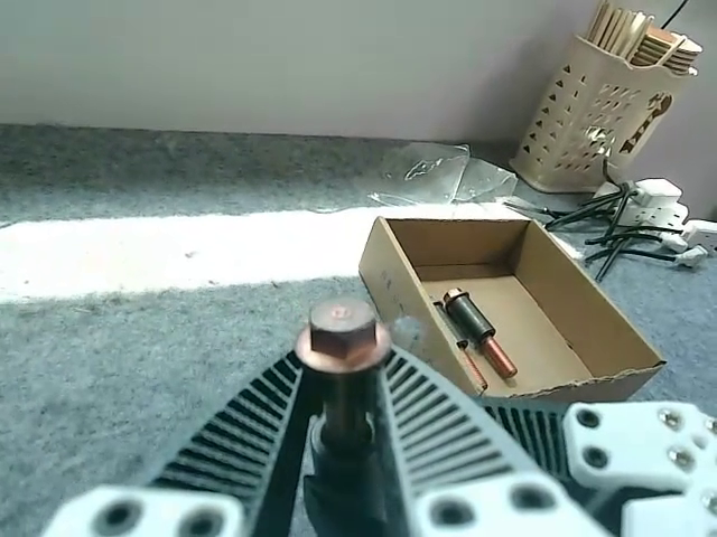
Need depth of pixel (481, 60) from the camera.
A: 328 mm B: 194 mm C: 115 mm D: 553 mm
D
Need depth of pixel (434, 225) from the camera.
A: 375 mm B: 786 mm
A
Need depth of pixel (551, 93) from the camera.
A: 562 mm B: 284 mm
A
